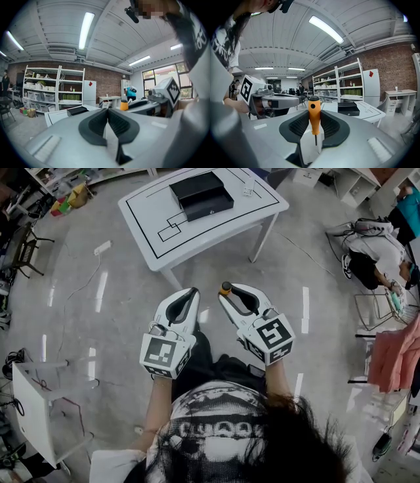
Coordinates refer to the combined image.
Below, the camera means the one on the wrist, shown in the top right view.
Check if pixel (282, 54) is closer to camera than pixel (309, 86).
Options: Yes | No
Yes
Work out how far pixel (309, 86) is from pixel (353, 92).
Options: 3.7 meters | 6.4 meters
3.7 meters
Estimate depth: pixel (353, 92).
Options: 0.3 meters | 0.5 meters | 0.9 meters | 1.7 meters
1.7 meters
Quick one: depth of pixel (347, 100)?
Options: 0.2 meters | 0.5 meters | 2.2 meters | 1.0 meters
2.2 meters
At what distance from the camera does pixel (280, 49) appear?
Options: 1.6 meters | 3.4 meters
1.6 meters
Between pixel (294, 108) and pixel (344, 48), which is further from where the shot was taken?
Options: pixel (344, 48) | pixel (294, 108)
pixel (294, 108)
